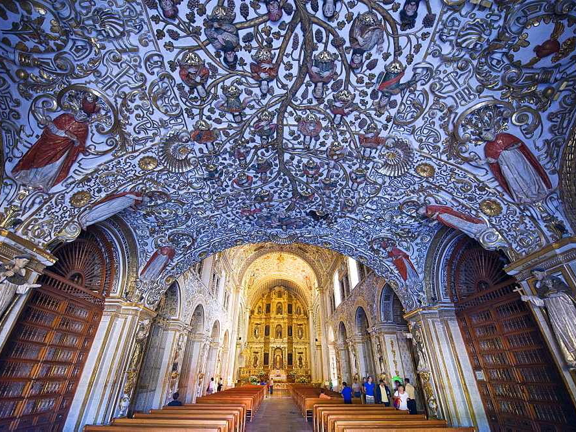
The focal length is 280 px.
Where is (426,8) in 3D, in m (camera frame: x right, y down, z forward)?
(1.62, -2.43, 3.30)

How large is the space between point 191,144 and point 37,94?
2090mm

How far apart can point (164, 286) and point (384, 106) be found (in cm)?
688

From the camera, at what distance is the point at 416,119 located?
446cm

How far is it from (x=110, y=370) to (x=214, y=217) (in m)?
3.98

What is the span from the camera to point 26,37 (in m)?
3.20

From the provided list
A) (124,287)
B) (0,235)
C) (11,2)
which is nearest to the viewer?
(11,2)

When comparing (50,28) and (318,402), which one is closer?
(50,28)

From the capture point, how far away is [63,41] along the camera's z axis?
3326mm

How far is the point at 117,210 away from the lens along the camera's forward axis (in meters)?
5.60

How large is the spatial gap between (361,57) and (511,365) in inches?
239

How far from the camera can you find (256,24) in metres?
3.45

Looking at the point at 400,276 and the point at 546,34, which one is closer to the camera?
the point at 546,34

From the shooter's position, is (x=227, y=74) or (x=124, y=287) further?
(x=124, y=287)

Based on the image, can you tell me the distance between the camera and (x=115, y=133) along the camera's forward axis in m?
4.44

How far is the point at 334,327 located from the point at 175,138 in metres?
14.0

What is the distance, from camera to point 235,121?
15.4ft

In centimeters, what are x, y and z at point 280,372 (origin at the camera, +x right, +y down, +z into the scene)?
(-69, 1500, 2678)

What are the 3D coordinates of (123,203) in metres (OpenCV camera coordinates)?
(-3.33, -0.25, 5.61)

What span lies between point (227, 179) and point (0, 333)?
166 inches

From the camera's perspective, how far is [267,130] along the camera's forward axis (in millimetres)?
4917

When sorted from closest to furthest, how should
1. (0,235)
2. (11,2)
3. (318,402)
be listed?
(11,2), (0,235), (318,402)

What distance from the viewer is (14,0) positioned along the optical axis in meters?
2.93
